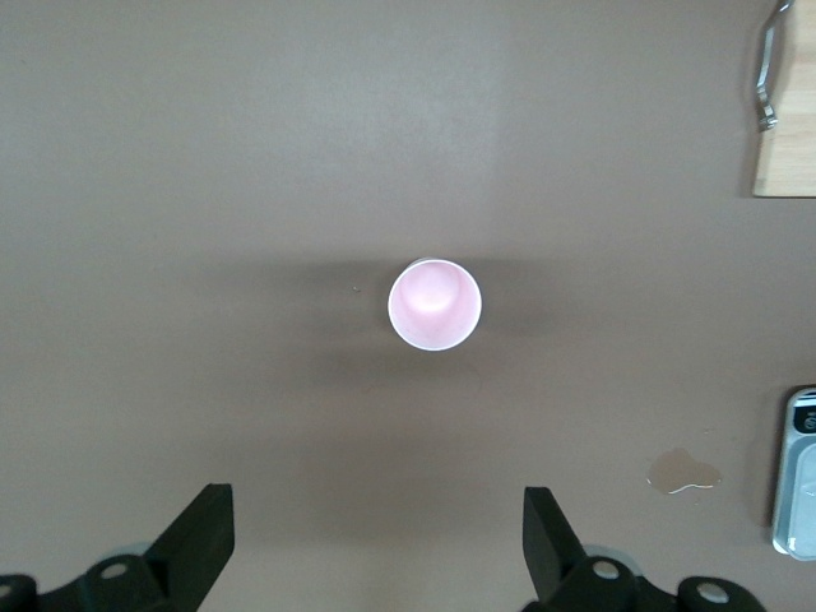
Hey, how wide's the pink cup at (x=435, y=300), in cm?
8.4 centimeters.
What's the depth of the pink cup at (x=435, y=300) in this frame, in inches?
18.9 inches.
